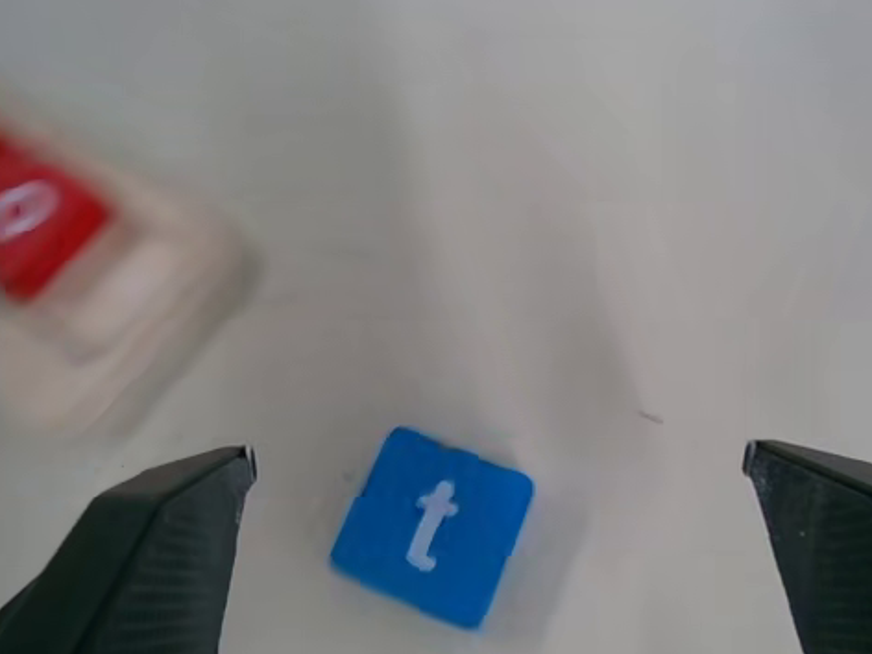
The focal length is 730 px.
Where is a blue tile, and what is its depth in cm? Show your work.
Location: (435, 520)
Opposite edges: (358, 496), (509, 557)
Apparent size = sqrt((509 - 358)^2 + (557 - 496)^2) = 163 px
Physical size ≈ 3.3 cm
Distance from the camera = focal length * physical size / apparent size = 730 * 3.3 / 163 = 14.8 cm
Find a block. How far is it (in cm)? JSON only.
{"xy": [21, 215], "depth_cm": 17.0}
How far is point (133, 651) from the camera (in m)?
0.066
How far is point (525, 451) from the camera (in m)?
0.169
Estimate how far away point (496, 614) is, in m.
0.156
